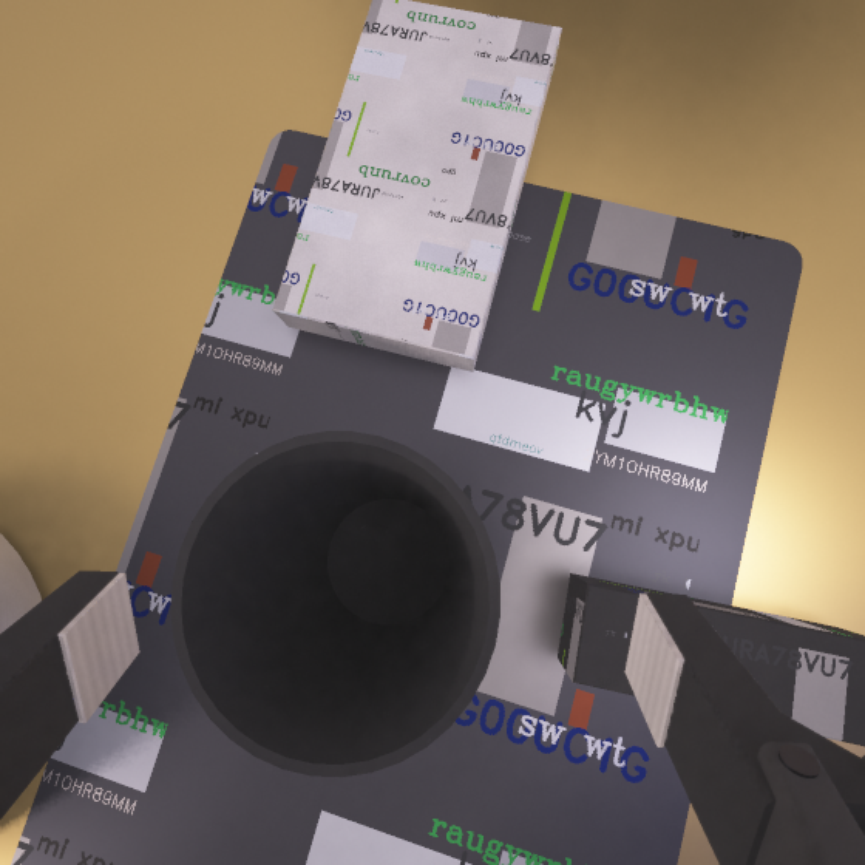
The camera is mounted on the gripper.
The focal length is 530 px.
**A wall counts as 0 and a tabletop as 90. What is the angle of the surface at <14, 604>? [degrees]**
roughly 16°

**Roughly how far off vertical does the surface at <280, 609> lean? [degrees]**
roughly 7°

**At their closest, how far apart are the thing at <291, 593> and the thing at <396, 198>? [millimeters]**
roughly 63 millimeters

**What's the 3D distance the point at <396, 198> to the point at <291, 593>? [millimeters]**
roughly 184 millimeters

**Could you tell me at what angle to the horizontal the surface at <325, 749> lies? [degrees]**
roughly 82°

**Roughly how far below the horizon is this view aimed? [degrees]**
roughly 81°

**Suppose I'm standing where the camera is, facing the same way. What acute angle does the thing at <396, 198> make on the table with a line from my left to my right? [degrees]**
roughly 75°

